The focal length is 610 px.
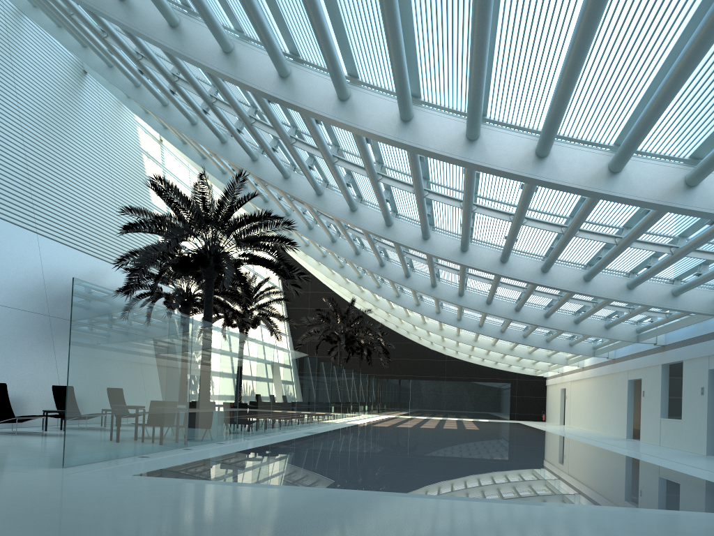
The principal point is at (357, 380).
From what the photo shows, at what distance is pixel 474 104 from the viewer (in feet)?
23.8

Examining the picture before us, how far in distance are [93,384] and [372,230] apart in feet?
26.3

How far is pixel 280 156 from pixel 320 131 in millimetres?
4718

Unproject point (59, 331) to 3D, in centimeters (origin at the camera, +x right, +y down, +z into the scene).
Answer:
(-901, -149, 1842)

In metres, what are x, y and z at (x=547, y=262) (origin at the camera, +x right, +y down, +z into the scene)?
(4.14, -2.58, 13.19)

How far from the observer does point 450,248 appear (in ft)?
47.2

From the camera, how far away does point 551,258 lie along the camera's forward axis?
41.9 ft

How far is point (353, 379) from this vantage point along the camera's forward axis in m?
32.4

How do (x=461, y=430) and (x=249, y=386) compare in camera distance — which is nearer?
(x=249, y=386)

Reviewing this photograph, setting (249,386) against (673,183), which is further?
(249,386)

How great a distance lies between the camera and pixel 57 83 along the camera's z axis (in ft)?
68.5

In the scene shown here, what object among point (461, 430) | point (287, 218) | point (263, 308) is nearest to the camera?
point (287, 218)

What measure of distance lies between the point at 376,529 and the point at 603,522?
2387 mm

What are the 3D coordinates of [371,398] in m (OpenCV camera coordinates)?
(0.93, 1.10, 39.50)

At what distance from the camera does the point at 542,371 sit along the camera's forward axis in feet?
132

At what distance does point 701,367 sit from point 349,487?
12.8 m

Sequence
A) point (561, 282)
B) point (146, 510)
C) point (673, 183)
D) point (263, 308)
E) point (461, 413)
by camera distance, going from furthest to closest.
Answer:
point (461, 413)
point (263, 308)
point (561, 282)
point (673, 183)
point (146, 510)

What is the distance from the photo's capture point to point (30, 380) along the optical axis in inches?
658

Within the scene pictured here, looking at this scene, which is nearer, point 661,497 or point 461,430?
point 661,497

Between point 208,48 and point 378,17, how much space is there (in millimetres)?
3241

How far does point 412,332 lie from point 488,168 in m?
30.6

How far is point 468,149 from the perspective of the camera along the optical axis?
8.27 metres

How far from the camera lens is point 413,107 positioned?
8400mm
